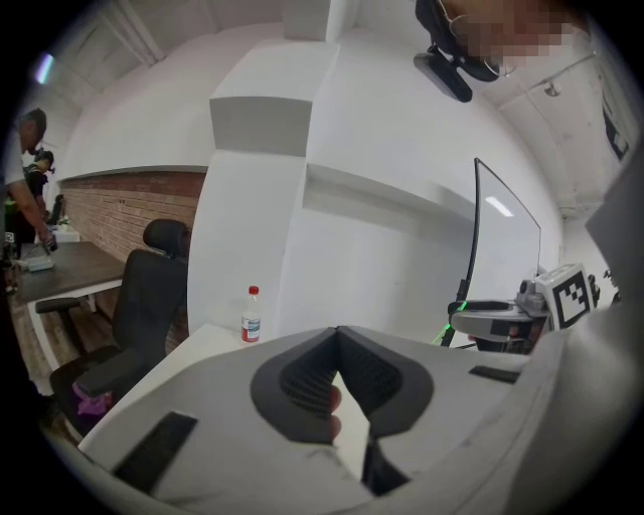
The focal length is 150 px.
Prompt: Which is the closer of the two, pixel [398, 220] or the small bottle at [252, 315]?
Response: the small bottle at [252, 315]

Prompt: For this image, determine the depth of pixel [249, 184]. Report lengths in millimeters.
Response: 497 mm

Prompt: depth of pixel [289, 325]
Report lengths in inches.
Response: 28.8 in

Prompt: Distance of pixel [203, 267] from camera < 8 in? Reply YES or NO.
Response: NO

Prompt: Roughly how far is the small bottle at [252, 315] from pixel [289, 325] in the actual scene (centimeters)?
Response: 34.2 cm

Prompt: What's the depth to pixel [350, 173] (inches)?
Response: 21.7 in

